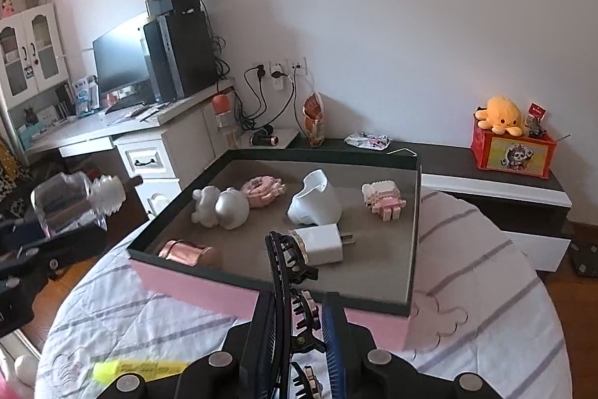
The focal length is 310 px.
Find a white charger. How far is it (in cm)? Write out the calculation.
Location: (320, 243)
Opposite edges: (320, 226), (325, 264)
Size in pixels = √((325 − 320)² + (264 − 226)²) = 38 px
Physical size ≈ 4.0 cm
Depth = focal length × physical size / size in pixels = 310 × 4.0 / 38 = 32.6 cm
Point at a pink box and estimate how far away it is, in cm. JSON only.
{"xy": [223, 296], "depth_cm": 25.7}
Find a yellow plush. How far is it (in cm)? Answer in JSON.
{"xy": [503, 115], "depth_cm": 85.2}
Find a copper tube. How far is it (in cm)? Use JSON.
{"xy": [188, 253], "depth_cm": 27.9}
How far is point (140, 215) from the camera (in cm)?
183.9
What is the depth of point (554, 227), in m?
0.851
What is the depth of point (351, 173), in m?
0.399
